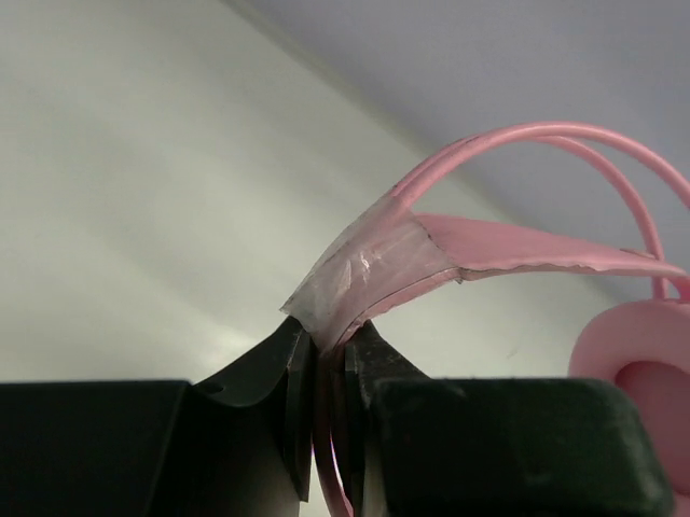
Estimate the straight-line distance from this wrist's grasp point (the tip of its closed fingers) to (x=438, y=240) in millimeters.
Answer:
48

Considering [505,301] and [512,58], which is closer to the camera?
[512,58]

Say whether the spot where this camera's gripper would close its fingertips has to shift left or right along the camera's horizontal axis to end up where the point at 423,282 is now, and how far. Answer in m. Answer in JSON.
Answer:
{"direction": "right", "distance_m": 0.026}

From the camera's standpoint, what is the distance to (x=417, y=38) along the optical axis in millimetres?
456

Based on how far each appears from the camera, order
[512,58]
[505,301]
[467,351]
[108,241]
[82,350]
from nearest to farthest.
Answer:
[82,350] < [108,241] < [512,58] < [467,351] < [505,301]

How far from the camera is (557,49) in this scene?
16.43 inches

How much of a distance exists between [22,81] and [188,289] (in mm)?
227

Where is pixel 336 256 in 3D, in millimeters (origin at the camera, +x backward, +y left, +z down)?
(-124, 3, -2)

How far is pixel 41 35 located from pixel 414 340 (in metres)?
0.474

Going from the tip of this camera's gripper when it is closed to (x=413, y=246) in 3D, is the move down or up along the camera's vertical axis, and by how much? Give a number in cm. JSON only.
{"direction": "up", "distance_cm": 2.1}

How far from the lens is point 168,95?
0.426 m

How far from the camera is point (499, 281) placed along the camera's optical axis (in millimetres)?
595

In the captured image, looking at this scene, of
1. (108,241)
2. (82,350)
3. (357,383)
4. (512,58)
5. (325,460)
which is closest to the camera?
(357,383)

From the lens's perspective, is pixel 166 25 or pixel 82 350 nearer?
pixel 82 350

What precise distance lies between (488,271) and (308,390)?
0.194 ft

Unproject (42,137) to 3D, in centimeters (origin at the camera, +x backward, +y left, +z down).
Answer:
(-35.3, 25.8, -10.8)

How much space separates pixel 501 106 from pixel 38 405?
0.531 m

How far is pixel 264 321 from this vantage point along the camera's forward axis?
399mm

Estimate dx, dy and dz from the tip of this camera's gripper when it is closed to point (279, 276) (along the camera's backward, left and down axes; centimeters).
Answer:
(-27.3, 6.2, -0.5)

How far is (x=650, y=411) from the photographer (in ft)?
0.588

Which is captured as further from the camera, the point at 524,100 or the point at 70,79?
the point at 524,100

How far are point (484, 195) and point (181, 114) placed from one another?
15.90 inches

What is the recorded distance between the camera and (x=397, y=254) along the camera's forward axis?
11.9 centimetres

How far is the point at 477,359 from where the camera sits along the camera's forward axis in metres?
0.523

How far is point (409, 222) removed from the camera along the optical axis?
125mm

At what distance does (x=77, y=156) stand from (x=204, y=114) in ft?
0.430

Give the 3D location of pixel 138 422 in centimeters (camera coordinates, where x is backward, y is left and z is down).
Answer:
(-3.3, 1.6, 1.2)
